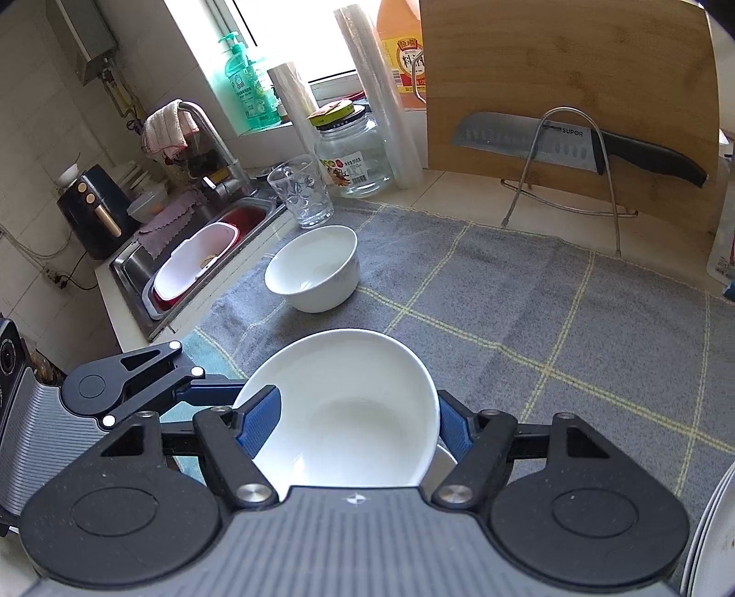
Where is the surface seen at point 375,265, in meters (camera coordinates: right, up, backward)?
(0.025, 0.056, -0.394)

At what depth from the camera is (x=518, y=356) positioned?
0.263 m

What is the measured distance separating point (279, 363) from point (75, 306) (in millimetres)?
1909

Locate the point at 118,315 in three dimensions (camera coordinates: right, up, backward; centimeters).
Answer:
(-50.9, -0.2, -61.4)

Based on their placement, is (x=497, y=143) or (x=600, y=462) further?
(x=497, y=143)

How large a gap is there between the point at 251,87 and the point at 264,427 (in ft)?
2.754

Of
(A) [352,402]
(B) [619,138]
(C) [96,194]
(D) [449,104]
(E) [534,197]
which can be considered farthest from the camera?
(C) [96,194]

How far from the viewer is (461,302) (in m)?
0.323

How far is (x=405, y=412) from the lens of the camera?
14.0 cm

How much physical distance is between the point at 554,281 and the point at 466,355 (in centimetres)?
11.9

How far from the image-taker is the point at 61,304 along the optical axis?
1.339 meters

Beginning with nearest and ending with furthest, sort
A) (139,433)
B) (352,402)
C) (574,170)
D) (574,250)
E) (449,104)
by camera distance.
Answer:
(139,433) → (352,402) → (574,170) → (574,250) → (449,104)

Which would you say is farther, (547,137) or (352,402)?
(547,137)

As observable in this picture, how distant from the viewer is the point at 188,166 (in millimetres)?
941

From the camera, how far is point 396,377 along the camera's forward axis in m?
0.150

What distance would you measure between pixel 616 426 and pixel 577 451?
0.621ft

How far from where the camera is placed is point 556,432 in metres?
0.075

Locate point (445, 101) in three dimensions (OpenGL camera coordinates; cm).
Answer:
(11.0, 25.6, -34.6)

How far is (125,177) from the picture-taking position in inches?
44.55

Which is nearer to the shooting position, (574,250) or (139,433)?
(139,433)

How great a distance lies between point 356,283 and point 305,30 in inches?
26.34

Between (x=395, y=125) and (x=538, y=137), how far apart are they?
213 mm

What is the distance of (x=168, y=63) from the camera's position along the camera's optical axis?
0.696 metres
